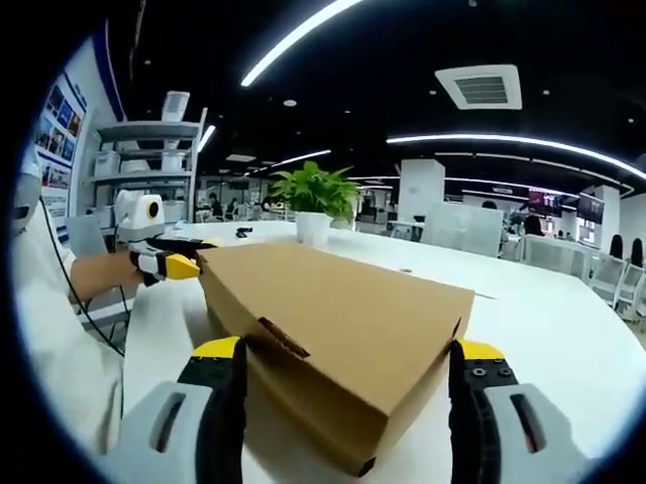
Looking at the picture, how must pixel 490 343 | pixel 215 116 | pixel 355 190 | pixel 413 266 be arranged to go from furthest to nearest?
1. pixel 215 116
2. pixel 355 190
3. pixel 413 266
4. pixel 490 343

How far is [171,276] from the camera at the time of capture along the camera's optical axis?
191 millimetres

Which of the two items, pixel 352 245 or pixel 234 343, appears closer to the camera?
pixel 234 343

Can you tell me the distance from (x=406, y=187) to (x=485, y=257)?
451.9 cm

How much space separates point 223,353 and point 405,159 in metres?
5.641

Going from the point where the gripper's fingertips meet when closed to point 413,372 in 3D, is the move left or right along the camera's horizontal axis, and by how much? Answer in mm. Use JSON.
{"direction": "right", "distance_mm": 18}

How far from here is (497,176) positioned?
425.3 centimetres

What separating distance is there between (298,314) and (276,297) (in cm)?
2.6

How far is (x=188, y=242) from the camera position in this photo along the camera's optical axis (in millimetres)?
269

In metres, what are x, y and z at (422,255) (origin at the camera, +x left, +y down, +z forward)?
(-0.327, 0.041, 0.801)

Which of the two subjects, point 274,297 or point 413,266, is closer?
point 274,297

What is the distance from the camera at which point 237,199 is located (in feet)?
17.569

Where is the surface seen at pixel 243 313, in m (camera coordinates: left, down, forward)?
(0.061, 0.043, 0.119)

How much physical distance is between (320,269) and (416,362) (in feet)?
0.455

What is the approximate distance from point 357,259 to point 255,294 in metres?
0.541

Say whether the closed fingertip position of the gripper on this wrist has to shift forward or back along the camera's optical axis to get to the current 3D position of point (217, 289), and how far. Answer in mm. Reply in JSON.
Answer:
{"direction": "forward", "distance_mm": 35}

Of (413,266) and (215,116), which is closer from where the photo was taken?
(413,266)

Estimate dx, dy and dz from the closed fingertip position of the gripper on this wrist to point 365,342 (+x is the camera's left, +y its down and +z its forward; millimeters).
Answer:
(-1, -10, -35)

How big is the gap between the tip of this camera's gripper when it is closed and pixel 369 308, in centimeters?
1.8

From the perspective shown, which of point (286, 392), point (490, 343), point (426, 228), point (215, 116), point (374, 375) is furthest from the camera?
point (215, 116)

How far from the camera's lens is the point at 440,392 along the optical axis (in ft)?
0.481

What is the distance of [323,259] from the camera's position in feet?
0.799

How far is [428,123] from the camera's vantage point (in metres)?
3.012

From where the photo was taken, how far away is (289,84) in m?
2.277

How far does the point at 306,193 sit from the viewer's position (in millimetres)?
782

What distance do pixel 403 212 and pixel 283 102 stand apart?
3.636 metres

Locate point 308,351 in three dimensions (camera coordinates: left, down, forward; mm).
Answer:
(14, 46, 84)
